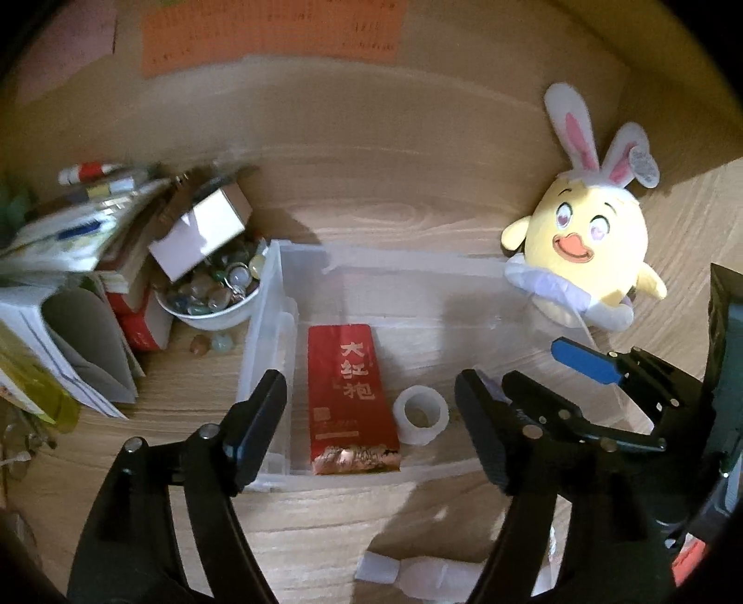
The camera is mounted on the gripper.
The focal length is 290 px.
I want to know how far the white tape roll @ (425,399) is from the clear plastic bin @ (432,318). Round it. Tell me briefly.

About 0.10 m.

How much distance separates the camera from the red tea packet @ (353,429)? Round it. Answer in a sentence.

It's roughly 0.17 m from the lens.

